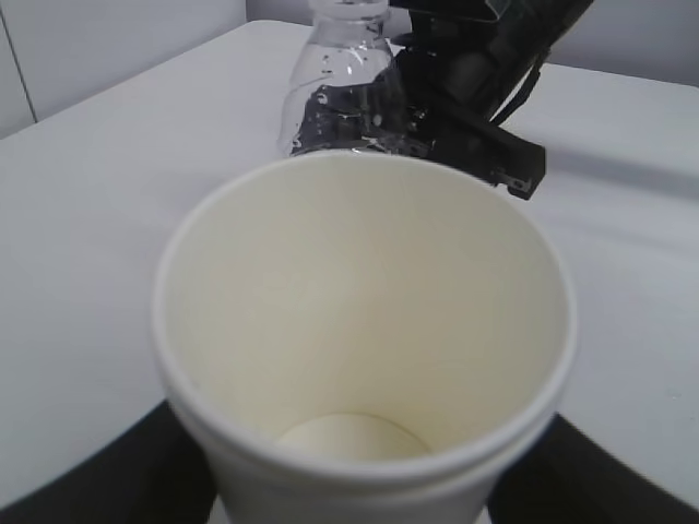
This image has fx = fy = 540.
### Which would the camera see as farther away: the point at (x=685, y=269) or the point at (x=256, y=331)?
The point at (x=685, y=269).

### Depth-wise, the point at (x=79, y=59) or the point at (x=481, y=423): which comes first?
The point at (x=481, y=423).

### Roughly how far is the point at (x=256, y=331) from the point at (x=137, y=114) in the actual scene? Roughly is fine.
442 millimeters.

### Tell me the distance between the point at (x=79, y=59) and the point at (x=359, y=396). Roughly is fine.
496 millimeters.

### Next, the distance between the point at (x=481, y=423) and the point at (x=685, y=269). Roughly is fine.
301 millimeters.

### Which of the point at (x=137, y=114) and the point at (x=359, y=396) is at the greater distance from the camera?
The point at (x=137, y=114).

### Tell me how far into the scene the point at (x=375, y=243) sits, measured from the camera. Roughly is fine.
121 millimeters.

